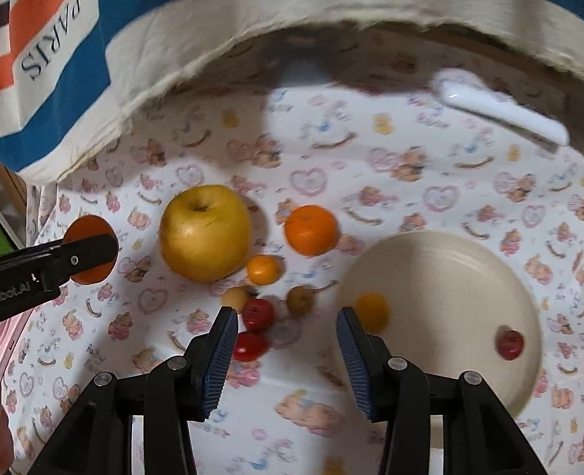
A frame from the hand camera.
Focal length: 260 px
[INFO] lens-to-spot at (282, 345) distance: 19.5 cm
[INFO] distance from camera to the spot at (386, 117): 18.9 cm
[INFO] the spot at (271, 221) depth estimate: 28.6 cm
[INFO] spatial distance the spot at (219, 91) to the spot at (343, 418): 29.5 cm
[INFO] estimated depth of the spot at (184, 102): 21.9 cm
[INFO] depth reading for the spot at (343, 418): 14.9 cm
[INFO] est. distance the spot at (184, 102) to the spot at (386, 117): 18.8 cm
